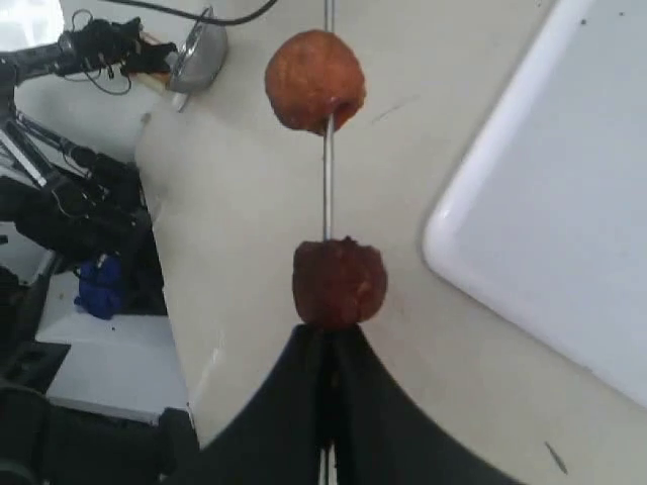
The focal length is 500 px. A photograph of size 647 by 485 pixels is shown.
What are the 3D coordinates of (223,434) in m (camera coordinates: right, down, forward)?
(-0.014, 0.031, 0.074)

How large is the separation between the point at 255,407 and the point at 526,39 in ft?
1.07

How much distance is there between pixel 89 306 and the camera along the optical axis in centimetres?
126.4

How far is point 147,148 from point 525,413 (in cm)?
172.9

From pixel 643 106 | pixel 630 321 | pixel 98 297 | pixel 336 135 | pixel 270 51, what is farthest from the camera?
pixel 98 297

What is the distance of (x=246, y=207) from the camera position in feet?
2.13

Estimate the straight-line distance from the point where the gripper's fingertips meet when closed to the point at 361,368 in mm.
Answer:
28

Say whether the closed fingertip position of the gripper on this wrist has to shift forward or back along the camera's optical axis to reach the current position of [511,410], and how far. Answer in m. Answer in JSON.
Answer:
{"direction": "forward", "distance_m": 0.112}

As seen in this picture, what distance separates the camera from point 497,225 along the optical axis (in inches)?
11.11

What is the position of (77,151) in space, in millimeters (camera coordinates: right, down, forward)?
(-800, -235, 1642)

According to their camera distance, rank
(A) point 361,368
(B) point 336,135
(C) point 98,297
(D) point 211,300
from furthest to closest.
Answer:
1. (C) point 98,297
2. (D) point 211,300
3. (B) point 336,135
4. (A) point 361,368

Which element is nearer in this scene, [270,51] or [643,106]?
[643,106]

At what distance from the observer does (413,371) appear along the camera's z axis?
11.48 inches

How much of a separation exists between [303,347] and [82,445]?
0.47m

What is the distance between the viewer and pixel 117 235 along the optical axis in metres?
1.10

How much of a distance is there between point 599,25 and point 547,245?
134mm

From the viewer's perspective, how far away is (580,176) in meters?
0.25

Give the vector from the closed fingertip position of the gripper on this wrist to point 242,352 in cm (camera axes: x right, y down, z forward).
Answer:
(-7.9, 9.2, 36.4)

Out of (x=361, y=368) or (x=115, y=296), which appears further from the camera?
(x=115, y=296)

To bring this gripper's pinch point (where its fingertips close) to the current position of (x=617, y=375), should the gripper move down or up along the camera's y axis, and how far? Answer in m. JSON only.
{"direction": "down", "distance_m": 0.026}

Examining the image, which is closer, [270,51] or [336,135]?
[336,135]

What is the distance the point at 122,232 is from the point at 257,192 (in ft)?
1.94

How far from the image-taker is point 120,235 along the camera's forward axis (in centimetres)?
110.5

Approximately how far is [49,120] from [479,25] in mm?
2094

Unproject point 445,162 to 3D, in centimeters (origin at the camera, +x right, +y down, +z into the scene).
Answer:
(8.6, -4.2, 34.8)

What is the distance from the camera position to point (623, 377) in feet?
0.64

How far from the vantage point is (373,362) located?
9.7 centimetres
